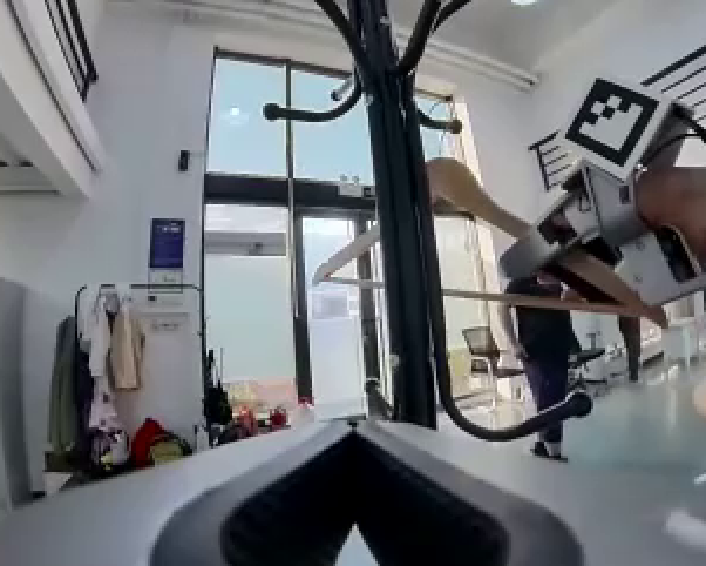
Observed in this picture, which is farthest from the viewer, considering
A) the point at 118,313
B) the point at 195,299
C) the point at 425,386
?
the point at 195,299

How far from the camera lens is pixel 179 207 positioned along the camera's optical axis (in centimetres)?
292.9

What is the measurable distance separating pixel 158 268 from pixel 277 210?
1.33m

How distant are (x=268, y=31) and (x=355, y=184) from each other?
2139 millimetres

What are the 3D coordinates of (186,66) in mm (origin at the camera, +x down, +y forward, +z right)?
(-2253, 3106, -1770)

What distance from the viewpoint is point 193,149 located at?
3.06 metres

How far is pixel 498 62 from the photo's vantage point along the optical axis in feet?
14.01

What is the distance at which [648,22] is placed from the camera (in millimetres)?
2956

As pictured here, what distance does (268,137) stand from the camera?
3.59 metres

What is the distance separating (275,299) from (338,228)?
1.06 meters

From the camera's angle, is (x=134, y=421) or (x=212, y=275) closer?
(x=134, y=421)

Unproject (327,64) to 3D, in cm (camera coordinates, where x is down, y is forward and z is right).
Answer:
(-278.4, 400.1, -32.6)

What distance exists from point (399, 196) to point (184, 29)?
14.277ft

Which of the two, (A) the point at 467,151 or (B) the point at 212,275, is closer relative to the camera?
(B) the point at 212,275

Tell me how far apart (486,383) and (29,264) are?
5009 millimetres

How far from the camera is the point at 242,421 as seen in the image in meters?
2.80

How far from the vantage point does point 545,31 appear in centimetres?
419.3

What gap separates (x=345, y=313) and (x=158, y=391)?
1.95 meters

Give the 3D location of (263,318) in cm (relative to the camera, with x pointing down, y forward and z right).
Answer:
(34.5, 332.8, -84.9)

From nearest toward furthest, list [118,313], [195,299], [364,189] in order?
[118,313], [195,299], [364,189]

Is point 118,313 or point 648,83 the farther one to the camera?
point 648,83

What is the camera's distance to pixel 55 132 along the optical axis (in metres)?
1.75

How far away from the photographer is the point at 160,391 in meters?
2.61
